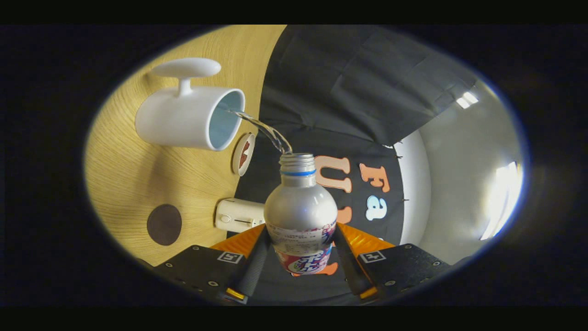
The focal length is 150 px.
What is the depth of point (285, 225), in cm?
10.3
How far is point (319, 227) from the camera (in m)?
0.103
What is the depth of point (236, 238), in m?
0.106
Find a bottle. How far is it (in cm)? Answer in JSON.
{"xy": [301, 206], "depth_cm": 10.3}
